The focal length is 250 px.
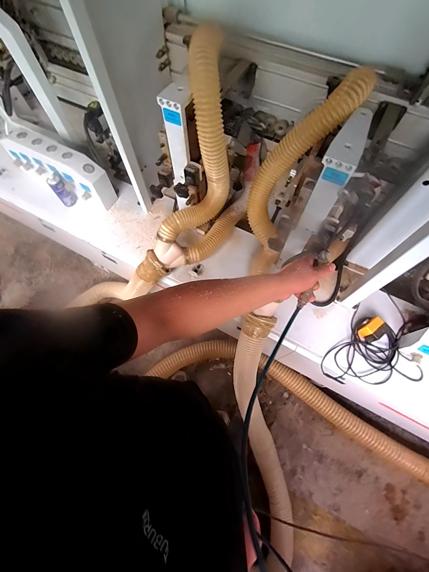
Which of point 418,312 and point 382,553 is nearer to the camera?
point 418,312

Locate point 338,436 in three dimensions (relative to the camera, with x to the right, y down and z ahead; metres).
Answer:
(0.690, 0.840, 1.406)

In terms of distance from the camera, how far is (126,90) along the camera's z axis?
0.944 metres

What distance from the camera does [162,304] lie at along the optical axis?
1.357 feet

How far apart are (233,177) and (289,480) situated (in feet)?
5.357

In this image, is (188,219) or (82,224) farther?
(82,224)

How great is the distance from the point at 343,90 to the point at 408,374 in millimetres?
1023

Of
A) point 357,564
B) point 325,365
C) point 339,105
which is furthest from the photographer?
point 357,564

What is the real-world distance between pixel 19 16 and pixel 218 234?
50.02 inches

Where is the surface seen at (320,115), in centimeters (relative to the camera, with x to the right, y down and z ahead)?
(30.2, -48.9, 72.1)

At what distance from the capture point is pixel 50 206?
1.385m

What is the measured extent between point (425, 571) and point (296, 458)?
0.716m

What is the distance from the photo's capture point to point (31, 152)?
1242 mm

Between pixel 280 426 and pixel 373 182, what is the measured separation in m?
1.296

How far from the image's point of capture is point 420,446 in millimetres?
1397

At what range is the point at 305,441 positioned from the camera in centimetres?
138.7

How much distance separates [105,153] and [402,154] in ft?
4.608

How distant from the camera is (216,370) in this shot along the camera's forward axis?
154.5 centimetres

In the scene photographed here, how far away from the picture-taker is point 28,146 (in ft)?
4.076

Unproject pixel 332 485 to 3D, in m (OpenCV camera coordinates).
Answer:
(0.617, 1.048, 1.319)

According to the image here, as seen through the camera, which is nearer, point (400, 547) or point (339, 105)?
point (339, 105)

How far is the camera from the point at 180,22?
892 millimetres

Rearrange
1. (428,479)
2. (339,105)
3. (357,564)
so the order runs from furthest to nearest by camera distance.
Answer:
(428,479), (357,564), (339,105)
